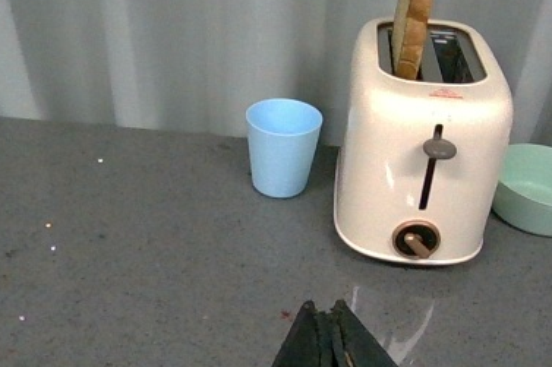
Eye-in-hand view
Query: Let's figure out how wide the toaster is. Measure in centimetres.
Result: For the toaster, the width is 12.5 cm.
Query: How far away from the viewer does the toaster sit, in centimetres?
Result: From the look of it, the toaster is 45.2 cm from the camera.
